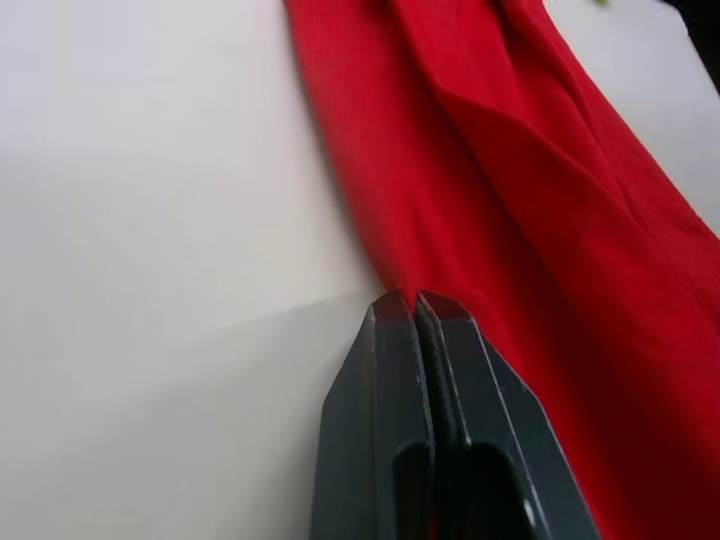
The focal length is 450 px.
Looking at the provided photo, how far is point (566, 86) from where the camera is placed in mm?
164

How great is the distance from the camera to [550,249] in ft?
0.379

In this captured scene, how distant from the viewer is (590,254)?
4.39 inches

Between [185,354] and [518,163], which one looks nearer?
[185,354]

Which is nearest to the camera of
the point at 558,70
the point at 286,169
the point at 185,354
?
the point at 185,354

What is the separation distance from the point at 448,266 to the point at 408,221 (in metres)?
0.014

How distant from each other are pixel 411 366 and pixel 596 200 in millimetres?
84

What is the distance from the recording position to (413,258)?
0.340 feet

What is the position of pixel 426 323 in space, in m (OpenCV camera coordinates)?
(0.011, 0.009, 0.075)

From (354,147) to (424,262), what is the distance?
36 millimetres

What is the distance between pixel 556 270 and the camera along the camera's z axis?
0.113 metres

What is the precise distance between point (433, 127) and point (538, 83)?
58 millimetres

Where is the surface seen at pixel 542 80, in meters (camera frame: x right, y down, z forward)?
(0.069, -0.071, 0.164)

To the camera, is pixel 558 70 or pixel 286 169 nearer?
pixel 286 169

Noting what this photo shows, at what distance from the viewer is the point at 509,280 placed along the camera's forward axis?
4.54 inches

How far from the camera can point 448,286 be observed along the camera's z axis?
10.3 cm

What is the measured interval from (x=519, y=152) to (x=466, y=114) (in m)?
0.020

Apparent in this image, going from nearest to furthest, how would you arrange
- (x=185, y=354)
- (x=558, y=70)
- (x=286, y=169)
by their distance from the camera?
(x=185, y=354), (x=286, y=169), (x=558, y=70)

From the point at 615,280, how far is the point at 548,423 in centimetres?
6.2

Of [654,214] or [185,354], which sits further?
[654,214]

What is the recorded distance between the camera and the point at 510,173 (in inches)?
4.91

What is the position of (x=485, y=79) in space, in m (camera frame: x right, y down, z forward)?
(0.043, -0.064, 0.149)

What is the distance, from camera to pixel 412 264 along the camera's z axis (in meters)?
0.102
